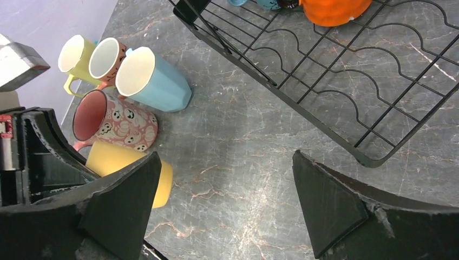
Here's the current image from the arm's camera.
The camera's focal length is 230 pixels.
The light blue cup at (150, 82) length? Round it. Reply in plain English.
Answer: The real-world length of the light blue cup at (150, 82) comes to approximately 12 cm.
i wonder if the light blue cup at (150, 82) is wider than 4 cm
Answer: yes
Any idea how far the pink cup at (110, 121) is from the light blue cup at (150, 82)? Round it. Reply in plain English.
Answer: A straight line from the pink cup at (110, 121) to the light blue cup at (150, 82) would be 9 cm long.
